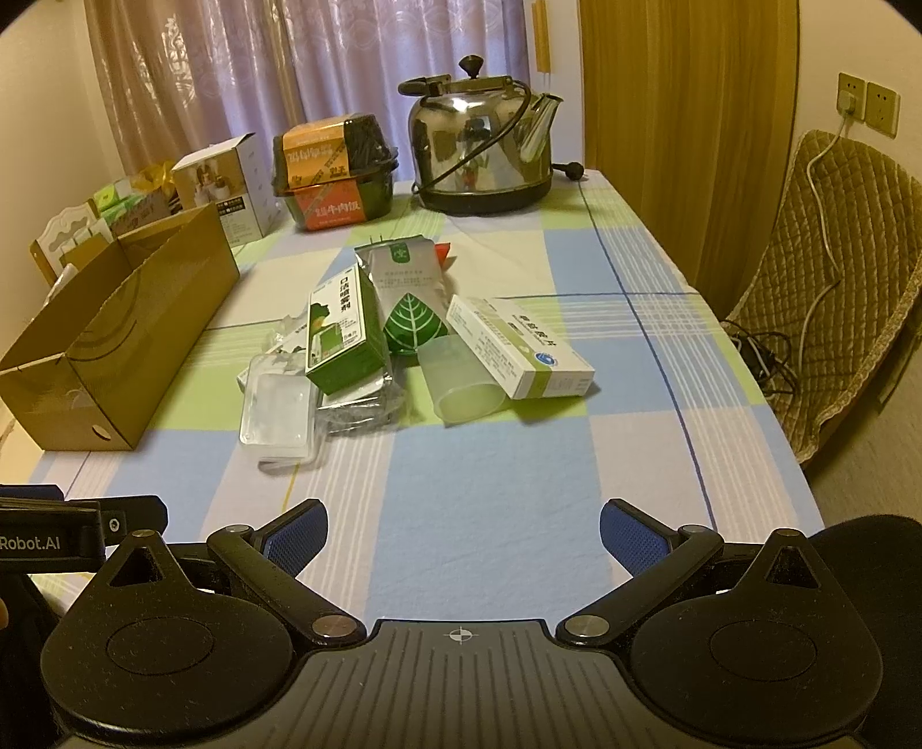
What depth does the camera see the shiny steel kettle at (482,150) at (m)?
0.521 meters
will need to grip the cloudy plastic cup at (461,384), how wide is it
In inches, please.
1.8 inches
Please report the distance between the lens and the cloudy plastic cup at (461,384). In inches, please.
12.3 inches
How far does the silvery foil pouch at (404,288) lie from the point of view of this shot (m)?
0.396 meters
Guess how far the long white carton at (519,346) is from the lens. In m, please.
0.311 meters
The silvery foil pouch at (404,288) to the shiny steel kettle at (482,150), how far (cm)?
28.1 centimeters
